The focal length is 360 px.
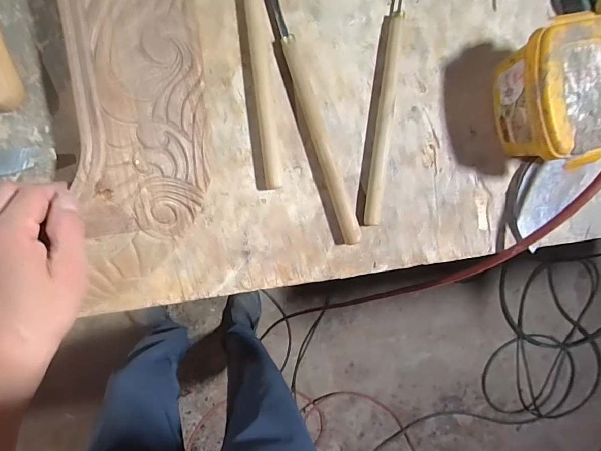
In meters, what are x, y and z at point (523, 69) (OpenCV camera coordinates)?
(0.186, -0.130, 0.336)

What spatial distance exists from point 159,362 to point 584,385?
178.5cm

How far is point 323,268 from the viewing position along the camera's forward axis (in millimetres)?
351

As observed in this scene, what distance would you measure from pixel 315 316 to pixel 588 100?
104.2 centimetres

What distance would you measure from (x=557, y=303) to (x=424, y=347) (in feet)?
1.918

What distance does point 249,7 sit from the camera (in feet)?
1.026

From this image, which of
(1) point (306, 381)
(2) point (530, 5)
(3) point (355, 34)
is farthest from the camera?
(1) point (306, 381)

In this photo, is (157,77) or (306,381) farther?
(306,381)

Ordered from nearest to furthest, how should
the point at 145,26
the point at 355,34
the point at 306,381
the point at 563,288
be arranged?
the point at 145,26, the point at 355,34, the point at 306,381, the point at 563,288

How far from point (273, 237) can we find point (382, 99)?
159 mm

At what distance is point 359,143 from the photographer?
0.353 meters

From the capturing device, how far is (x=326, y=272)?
0.351 m

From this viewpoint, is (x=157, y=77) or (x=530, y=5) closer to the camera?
(x=157, y=77)

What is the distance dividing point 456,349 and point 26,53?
1.522m

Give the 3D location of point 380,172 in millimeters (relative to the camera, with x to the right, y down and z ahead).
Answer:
(71, -47, 344)

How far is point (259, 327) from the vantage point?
119.0 cm

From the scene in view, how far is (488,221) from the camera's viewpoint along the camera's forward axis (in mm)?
390

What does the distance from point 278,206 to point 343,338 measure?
3.506 feet

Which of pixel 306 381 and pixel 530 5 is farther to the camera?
pixel 306 381

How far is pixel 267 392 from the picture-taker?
657mm

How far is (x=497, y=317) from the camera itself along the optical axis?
1.467 metres

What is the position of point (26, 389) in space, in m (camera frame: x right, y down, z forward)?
(-0.185, 0.111, 0.220)

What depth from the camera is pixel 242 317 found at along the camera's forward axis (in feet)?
3.667
